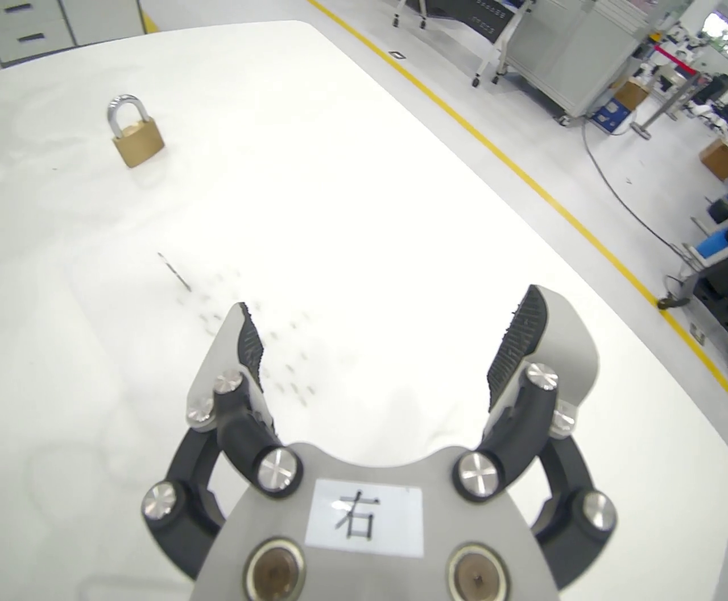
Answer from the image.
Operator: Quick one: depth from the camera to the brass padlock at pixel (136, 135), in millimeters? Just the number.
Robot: 245
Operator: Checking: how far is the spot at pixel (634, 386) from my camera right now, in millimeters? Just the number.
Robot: 288
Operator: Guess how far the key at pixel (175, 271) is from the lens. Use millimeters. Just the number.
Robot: 224
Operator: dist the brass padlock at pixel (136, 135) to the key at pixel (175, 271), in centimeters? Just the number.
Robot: 14.9
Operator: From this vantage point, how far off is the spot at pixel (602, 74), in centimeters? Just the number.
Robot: 210.6
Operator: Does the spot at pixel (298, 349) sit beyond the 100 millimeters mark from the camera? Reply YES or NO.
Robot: YES
